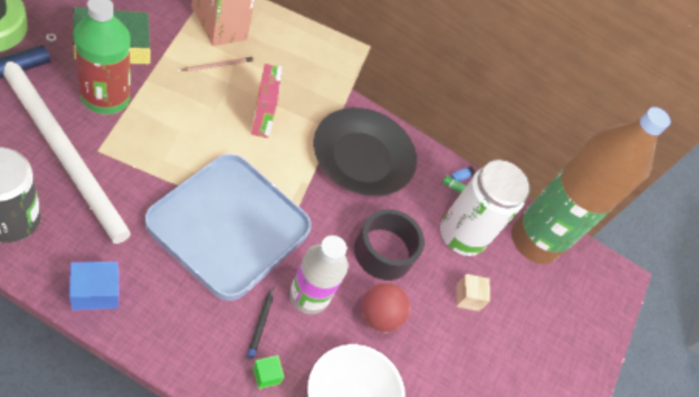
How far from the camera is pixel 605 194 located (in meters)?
0.93

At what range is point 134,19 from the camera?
109.1 centimetres

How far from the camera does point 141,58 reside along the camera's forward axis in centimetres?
108.8

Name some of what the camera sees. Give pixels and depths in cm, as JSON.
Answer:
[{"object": "bottle", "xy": [320, 275], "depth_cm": 86.5}, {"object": "hammer", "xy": [50, 129], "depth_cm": 97.0}]

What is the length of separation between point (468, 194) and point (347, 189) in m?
0.18

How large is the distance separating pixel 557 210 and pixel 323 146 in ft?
1.17

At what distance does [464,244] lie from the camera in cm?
103.7

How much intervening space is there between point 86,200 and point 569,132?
3.207ft

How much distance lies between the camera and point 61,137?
0.97m

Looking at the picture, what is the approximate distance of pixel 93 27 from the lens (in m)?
0.92

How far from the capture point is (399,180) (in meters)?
1.09

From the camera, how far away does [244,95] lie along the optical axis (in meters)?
1.12

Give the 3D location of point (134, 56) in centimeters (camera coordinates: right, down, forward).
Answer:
(-32.3, -21.2, 108.3)

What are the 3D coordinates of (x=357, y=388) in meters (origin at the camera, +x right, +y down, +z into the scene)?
(0.011, 0.247, 0.907)

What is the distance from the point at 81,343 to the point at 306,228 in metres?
0.34
